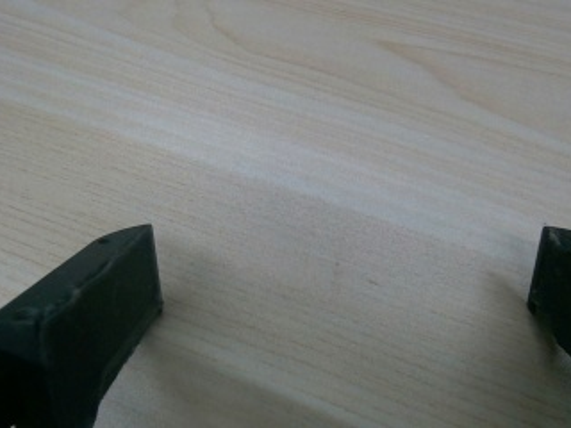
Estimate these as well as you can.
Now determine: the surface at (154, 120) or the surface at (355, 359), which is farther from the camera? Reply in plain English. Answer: Looking at the surface at (154, 120) and the surface at (355, 359), the one further back is the surface at (154, 120).
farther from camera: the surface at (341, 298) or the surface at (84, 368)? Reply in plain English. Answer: Of the surface at (341, 298) and the surface at (84, 368), the more remote from the camera is the surface at (341, 298).
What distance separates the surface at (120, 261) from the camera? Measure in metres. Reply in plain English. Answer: In this image, the depth of the surface at (120, 261) is roughly 0.070 metres.
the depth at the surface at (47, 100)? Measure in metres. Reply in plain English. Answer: The camera is separated from the surface at (47, 100) by 0.134 metres.
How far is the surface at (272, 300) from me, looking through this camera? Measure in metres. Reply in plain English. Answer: Along the camera's viewing axis, the surface at (272, 300) is 0.099 metres out.
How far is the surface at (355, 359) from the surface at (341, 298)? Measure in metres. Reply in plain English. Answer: A straight line from the surface at (355, 359) to the surface at (341, 298) would be 0.015 metres long.
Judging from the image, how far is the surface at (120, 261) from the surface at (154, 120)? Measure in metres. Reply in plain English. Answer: Going straight from the surface at (120, 261) to the surface at (154, 120) covers 0.070 metres.
